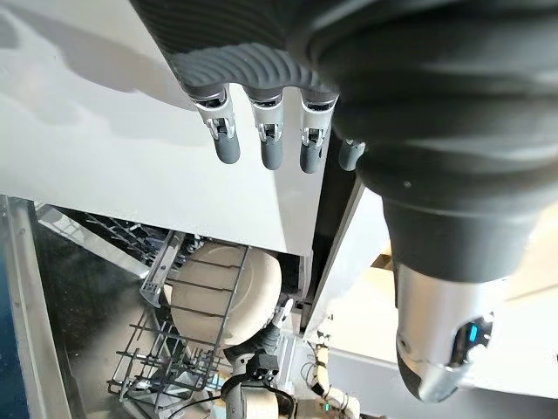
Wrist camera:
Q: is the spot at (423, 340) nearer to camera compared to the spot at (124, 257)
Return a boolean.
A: True
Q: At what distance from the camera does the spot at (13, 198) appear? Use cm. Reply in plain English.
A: It's roughly 39.1 centimetres from the lens.
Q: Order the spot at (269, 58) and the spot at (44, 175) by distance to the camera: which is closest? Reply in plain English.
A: The spot at (269, 58) is in front.
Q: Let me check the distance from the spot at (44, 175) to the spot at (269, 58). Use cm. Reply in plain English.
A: Approximately 37.0 centimetres.
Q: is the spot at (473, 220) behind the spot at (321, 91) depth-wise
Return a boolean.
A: False
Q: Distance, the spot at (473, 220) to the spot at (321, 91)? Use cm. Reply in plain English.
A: Around 8.3 centimetres.
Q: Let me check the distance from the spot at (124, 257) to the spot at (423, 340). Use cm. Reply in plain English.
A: Somewhere around 70.6 centimetres.
